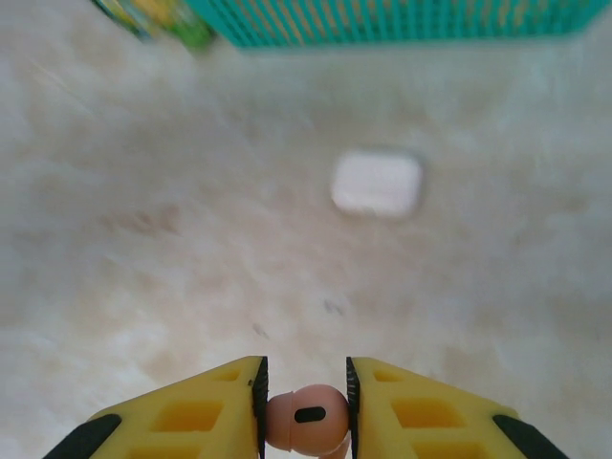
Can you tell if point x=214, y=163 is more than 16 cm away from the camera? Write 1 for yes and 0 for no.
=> 1
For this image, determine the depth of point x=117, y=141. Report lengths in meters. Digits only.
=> 0.354
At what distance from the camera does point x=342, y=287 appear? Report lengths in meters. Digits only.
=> 0.253
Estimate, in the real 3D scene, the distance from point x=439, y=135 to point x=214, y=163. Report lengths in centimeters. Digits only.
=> 17.9
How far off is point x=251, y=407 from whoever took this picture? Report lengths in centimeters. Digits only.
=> 7.1
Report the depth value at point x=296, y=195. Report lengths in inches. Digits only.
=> 11.2
